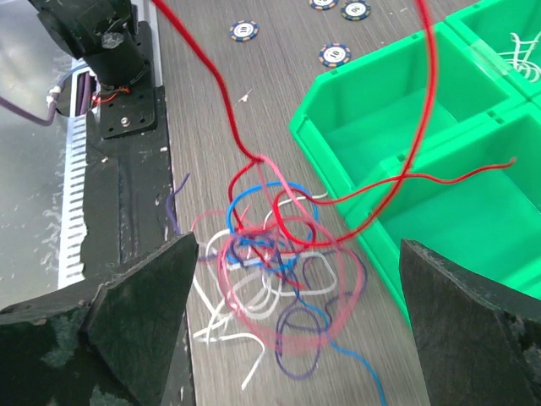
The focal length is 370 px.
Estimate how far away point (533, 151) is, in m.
0.314
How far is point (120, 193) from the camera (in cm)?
40.9
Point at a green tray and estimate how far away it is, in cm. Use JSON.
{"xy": [483, 23], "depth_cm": 37.9}
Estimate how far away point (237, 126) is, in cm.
43.3
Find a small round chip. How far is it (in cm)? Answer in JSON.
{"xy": [334, 55], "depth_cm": 46.0}
